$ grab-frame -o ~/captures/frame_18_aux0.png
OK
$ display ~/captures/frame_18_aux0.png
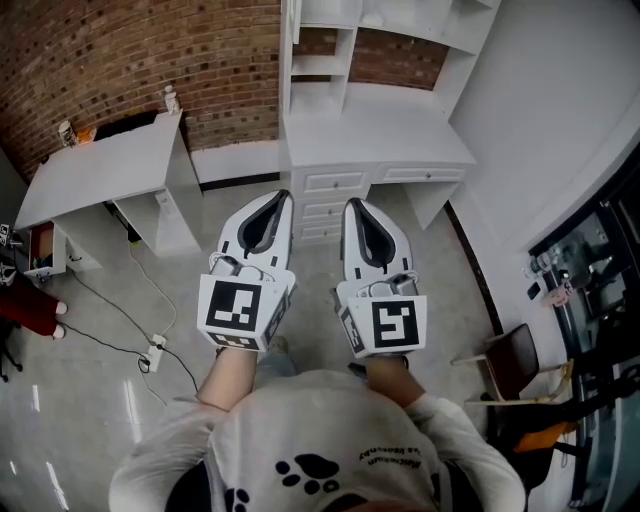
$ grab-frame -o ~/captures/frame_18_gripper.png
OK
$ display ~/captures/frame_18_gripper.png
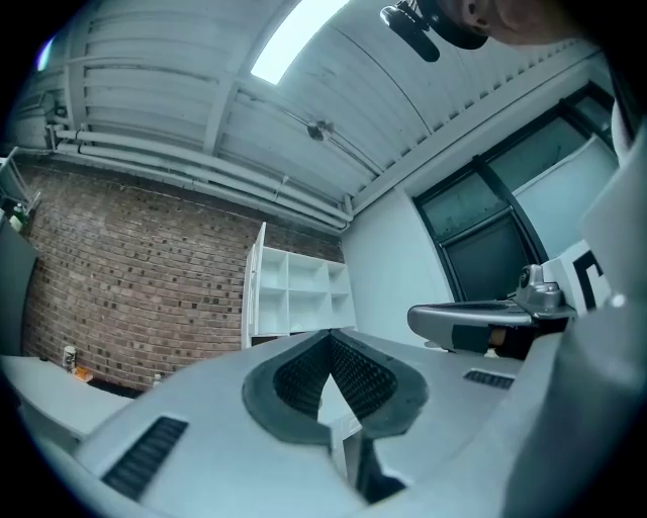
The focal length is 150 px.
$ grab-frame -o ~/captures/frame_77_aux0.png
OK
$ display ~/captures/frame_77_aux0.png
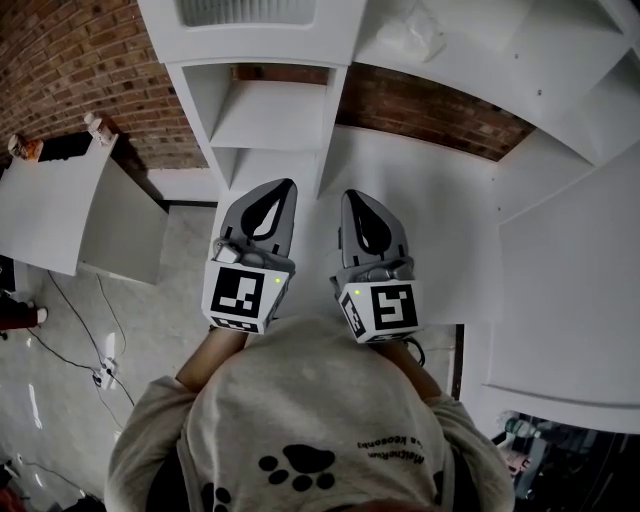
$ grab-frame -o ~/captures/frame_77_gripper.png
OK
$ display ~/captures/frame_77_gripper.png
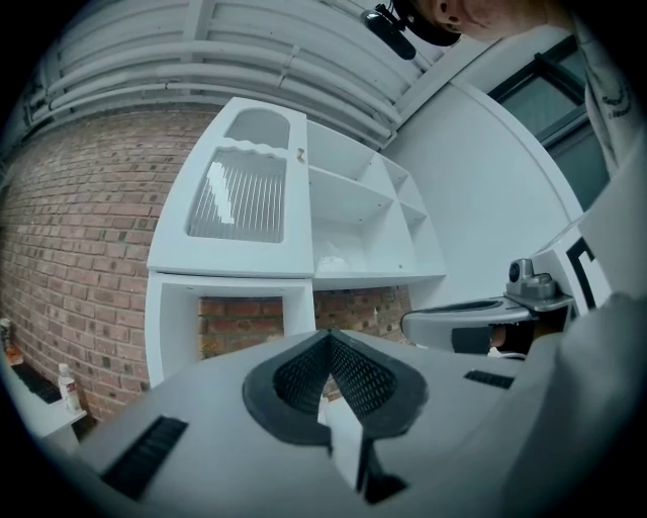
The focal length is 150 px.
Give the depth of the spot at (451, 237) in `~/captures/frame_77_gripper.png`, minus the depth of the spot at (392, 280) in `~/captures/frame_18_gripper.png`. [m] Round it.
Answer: -0.7 m
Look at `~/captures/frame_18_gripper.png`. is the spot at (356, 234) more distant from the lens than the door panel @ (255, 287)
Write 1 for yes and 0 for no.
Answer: 1
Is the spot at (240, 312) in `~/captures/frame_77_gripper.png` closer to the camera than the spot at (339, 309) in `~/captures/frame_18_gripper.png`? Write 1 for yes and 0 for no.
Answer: 1
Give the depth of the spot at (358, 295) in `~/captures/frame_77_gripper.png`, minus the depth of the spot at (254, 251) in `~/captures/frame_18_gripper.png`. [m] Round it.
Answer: -0.4 m
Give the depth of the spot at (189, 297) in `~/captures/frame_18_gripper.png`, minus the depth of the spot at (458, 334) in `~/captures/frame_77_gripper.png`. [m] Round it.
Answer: 0.8 m
